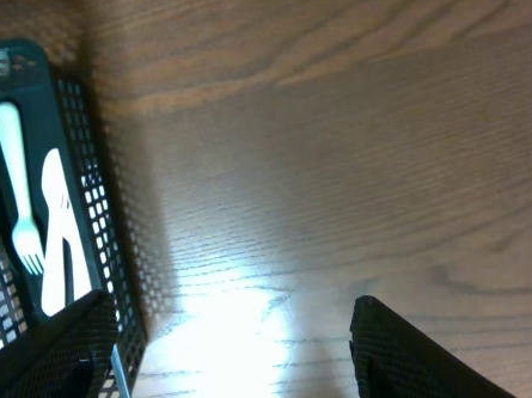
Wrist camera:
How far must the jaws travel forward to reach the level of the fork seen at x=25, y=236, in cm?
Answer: 22.1
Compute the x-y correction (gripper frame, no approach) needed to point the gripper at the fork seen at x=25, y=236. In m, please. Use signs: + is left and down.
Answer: 0.186, 0.117
